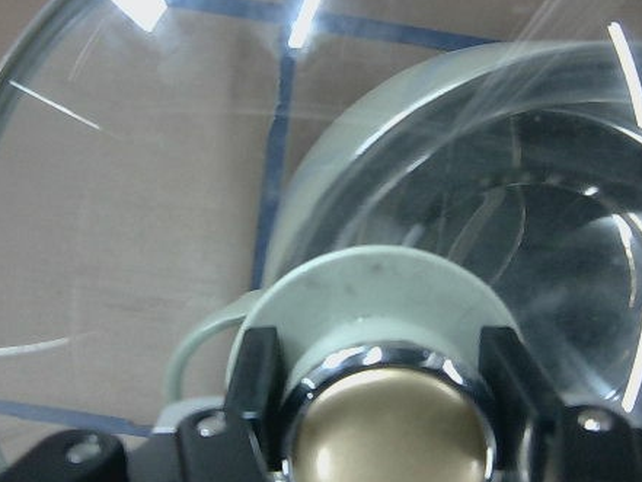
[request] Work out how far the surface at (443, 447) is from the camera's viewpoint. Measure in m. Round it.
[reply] 0.13 metres
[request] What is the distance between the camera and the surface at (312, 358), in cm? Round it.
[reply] 14 centimetres
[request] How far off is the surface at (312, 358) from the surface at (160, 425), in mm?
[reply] 34 millimetres
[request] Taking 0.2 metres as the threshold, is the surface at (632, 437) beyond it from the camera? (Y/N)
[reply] N
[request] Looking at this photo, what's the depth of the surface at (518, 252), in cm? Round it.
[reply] 21 centimetres
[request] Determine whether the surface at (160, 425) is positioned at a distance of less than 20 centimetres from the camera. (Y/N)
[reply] Y
